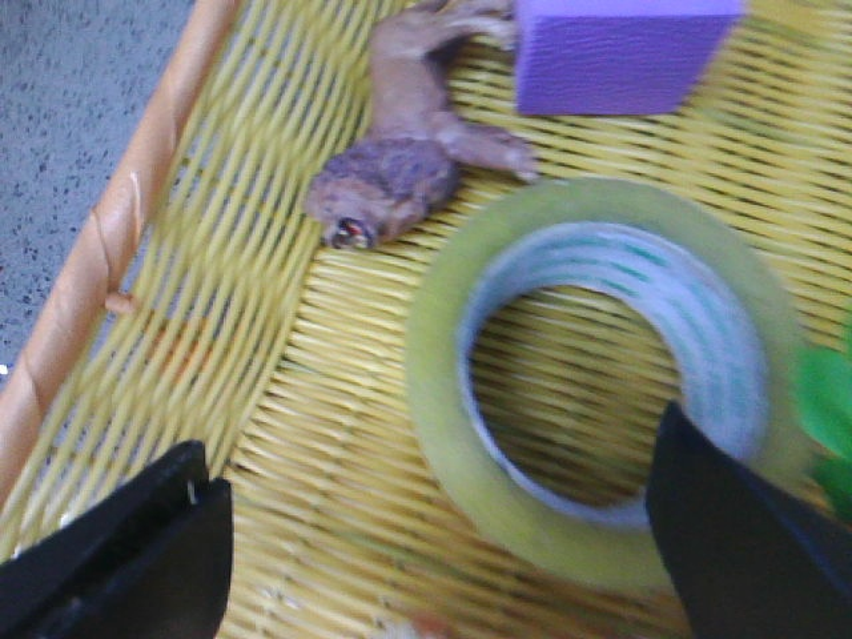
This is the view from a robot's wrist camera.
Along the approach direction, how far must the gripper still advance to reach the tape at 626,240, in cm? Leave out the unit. 9.0
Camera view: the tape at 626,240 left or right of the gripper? right
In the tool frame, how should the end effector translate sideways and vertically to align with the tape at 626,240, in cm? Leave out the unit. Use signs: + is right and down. 5.6, -2.1
